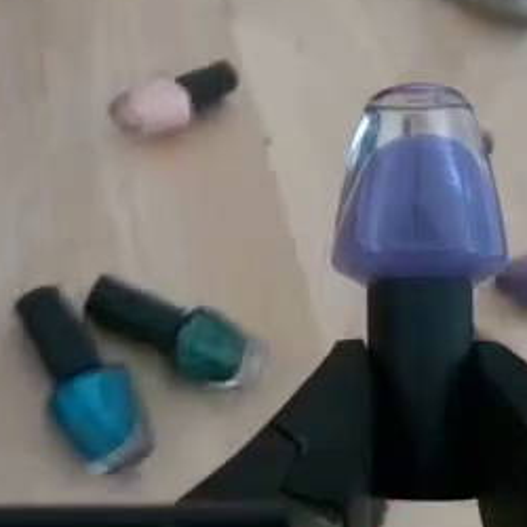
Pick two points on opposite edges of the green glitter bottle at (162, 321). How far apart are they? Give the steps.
Physical size: about 6.0 cm
Edge pixels: (97, 280), (250, 376)
Apparent size = sqrt((250 - 97)^2 + (376 - 280)^2) = 181 px
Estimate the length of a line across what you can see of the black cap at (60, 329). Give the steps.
Physical size: about 1.4 cm
Edge pixels: (35, 344), (79, 320)
Apparent size = sqrt((79 - 35)^2 + (344 - 320)^2) = 50 px
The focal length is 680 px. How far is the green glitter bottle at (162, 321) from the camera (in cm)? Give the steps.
Distance = focal length * physical size / apparent size = 680 * 6.0 / 181 = 22.5 cm
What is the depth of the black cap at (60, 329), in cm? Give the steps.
Distance = focal length * physical size / apparent size = 680 * 1.4 / 50 = 19.0 cm
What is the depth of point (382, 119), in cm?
10.7
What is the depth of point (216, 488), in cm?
6.1
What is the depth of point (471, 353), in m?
0.098
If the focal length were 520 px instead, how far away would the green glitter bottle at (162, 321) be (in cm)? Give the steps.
Distance = focal length * physical size / apparent size = 520 * 6.0 / 181 = 17.2 cm
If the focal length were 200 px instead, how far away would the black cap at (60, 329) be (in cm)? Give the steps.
Distance = focal length * physical size / apparent size = 200 * 1.4 / 50 = 5.6 cm
